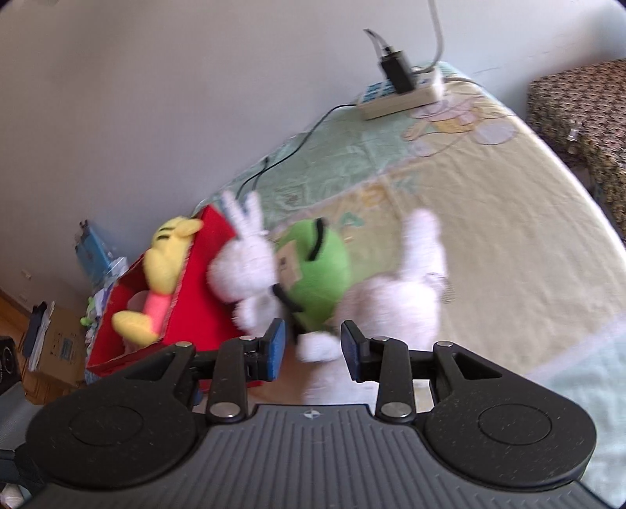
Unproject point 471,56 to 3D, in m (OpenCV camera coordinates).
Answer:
(0.365, -0.456, 0.485)

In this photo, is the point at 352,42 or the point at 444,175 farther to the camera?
the point at 352,42

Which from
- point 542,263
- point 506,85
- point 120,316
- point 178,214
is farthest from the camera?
point 178,214

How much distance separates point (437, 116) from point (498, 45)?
14.87 inches

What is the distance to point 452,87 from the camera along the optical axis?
403 mm

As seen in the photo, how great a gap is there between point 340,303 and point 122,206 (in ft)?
3.03

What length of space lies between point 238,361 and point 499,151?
0.35 m

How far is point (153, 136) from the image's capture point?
0.65m

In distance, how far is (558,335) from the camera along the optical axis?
0.502ft

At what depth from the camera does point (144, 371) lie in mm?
68

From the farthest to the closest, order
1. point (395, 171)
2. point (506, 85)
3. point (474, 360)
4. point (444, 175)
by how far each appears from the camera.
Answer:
point (506, 85), point (395, 171), point (444, 175), point (474, 360)

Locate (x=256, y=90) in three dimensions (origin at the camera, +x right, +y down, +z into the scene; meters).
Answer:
(-0.132, -0.375, 0.584)

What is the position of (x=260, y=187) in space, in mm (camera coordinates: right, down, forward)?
(-115, -143, 608)

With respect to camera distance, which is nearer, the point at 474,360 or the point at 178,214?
the point at 474,360

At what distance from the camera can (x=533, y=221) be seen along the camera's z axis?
0.21 metres

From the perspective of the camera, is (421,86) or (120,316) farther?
(421,86)

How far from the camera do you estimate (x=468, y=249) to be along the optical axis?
9.70 inches

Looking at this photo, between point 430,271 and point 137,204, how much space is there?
36.47 inches

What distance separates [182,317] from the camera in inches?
9.74

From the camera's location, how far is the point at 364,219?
35.6cm

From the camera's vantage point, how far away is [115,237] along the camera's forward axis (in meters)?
0.92

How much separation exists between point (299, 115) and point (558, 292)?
629 millimetres

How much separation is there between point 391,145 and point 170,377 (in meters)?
0.43
